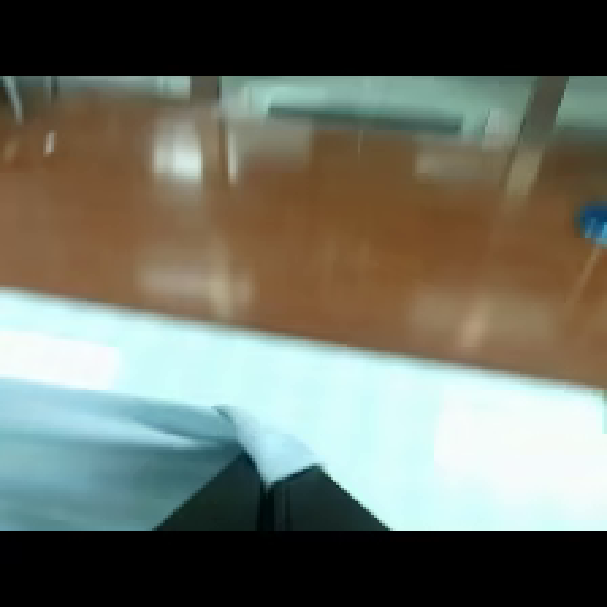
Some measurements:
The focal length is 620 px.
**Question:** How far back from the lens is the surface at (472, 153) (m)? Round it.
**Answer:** It's 1.20 m away.

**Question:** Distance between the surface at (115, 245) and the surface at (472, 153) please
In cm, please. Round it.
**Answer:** About 70 cm.

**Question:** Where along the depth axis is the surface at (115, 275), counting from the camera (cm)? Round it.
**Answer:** About 99 cm.

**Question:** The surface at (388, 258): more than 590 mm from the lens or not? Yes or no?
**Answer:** yes

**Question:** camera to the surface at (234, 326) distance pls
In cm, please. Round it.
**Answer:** Close to 91 cm.

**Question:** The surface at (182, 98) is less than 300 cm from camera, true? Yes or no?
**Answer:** yes

